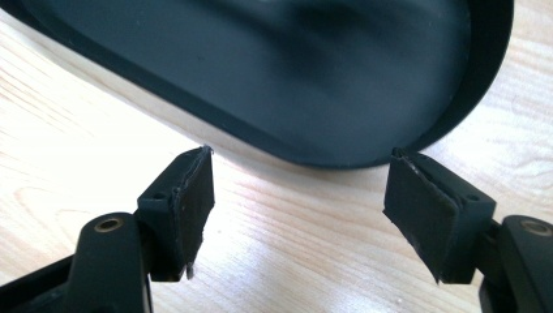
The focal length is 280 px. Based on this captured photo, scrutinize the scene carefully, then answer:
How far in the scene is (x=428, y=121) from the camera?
0.15 meters

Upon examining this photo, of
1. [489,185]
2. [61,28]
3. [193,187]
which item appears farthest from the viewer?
[61,28]

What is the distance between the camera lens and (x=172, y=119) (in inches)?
6.62

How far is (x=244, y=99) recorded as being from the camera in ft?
0.53

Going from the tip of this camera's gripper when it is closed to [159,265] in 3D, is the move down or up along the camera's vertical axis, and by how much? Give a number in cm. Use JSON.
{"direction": "down", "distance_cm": 2.1}

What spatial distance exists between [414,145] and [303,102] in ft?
0.21

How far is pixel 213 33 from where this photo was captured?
16.4 centimetres

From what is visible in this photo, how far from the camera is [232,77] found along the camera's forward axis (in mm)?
163

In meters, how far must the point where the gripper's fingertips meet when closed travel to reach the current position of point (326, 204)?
0.06

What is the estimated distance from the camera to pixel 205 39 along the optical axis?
6.46 inches

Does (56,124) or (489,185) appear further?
(56,124)

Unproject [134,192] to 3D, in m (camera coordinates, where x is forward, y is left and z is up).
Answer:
(0.168, 0.084, -0.022)

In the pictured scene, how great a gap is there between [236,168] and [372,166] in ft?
0.25

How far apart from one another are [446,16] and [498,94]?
0.05m

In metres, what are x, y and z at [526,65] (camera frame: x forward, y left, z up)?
(0.154, -0.137, 0.049)

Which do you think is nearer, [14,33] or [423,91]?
[423,91]

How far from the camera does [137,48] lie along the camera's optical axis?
168 mm

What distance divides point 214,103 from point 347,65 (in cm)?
7.9

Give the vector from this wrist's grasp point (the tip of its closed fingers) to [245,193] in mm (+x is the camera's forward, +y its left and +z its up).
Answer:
(51, 26, -15)

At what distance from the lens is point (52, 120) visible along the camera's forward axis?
0.573ft

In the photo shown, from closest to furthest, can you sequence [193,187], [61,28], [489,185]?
[193,187] < [489,185] < [61,28]

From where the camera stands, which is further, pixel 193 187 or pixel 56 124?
pixel 56 124

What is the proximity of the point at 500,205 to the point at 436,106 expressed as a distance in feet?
0.21

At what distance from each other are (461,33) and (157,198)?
0.18 meters

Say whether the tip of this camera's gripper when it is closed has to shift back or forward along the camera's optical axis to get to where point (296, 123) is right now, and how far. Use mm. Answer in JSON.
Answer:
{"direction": "forward", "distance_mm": 48}

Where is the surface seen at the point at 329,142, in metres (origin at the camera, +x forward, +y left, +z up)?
(0.159, -0.030, 0.008)

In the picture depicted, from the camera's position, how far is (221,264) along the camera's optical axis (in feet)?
0.53
